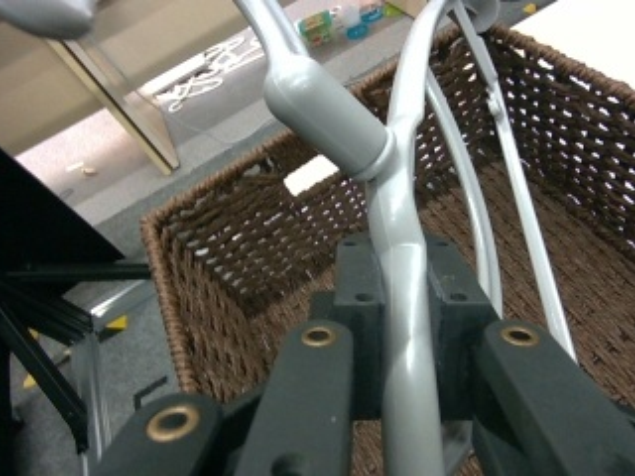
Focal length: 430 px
How far does the camera sit from the grey bar at pixel column 403, row 328? I need it in centimeters. Number only.
8.1
What distance is there between the grey bar at pixel column 403, row 328 and pixel column 268, row 121? I need it in centimeters. Number only.
157.2
How far from the camera would you say pixel column 268, row 121 is? I need it in centimeters. Number only.
157.9
